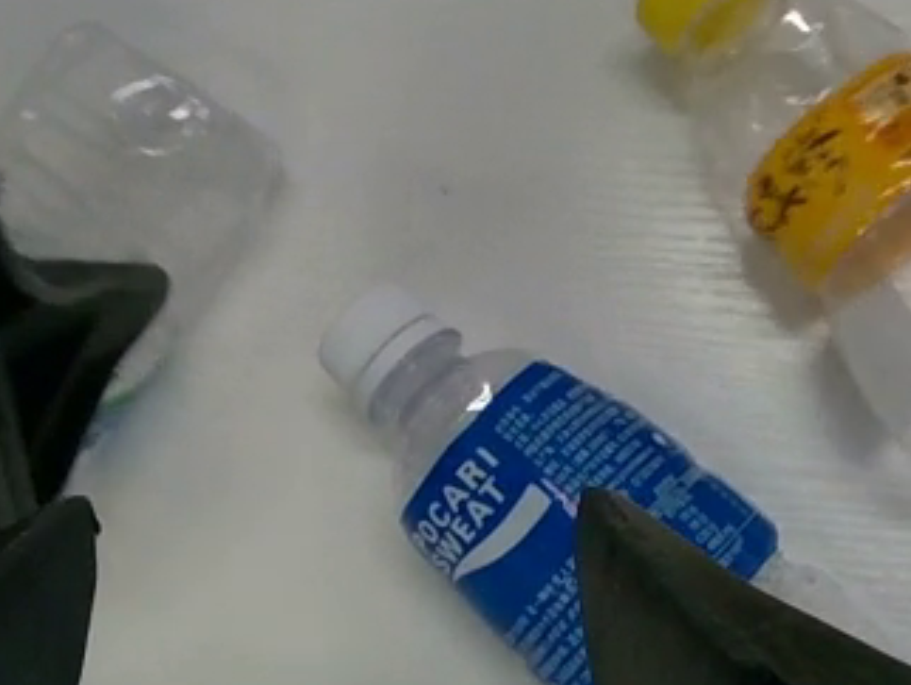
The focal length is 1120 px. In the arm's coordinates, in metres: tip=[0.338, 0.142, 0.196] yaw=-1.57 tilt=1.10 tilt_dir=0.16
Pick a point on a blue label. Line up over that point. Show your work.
Blue label: pixel (490, 513)
Spot straight below the gripper: (500, 551)
Gap right in the image: about -0.002 m
Gap up in the image: about 0.009 m
Image right, in the arm's axes = (cos(yaw), sin(yaw)) = (cos(-1.57), sin(-1.57)) = (0.001, -1.000)
Image up, in the arm's axes = (-sin(yaw), cos(yaw)) = (1.000, 0.001)
Move = gap right * image right + gap up * image up = -0.002 * (0.001, -1.000) + 0.009 * (1.000, 0.001) = (0.009, 0.002) m
Target = tip + move = (0.338, 0.142) + (0.009, 0.002) = (0.347, 0.144) m
Distance to move = sqrt(0.009^2 + 0.002^2) = 0.009 m
Already lined up (within 0.02 m)? 0.009 < 0.02, so yes
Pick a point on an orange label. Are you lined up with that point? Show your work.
Orange label: pixel (898, 151)
Spot straight below the gripper: (500, 551)
Gap right in the image: about 0.091 m
Gap up in the image: about 0.083 m
Image right, in the arm's axes = (cos(yaw), sin(yaw)) = (cos(-1.57), sin(-1.57)) = (0.001, -1.000)
Image up, in the arm's axes = (-sin(yaw), cos(yaw)) = (1.000, 0.001)
Move = gap right * image right + gap up * image up = 0.091 * (0.001, -1.000) + 0.083 * (1.000, 0.001) = (0.083, -0.091) m
Target = tip + move = (0.338, 0.142) + (0.083, -0.091) = (0.421, 0.051) m
Distance to move = sqrt(0.083^2 + (-0.091)^2) = 0.123 m
Lined up (within 0.02 m)? 0.123 >= 0.02, so no
